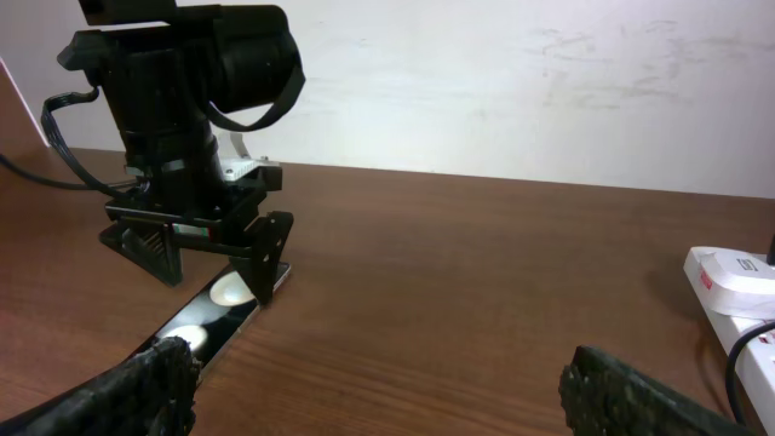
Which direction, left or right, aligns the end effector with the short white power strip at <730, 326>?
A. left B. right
B
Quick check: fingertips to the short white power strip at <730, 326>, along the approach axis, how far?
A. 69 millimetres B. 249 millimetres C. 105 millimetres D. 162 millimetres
D
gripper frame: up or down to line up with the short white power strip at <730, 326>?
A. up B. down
B
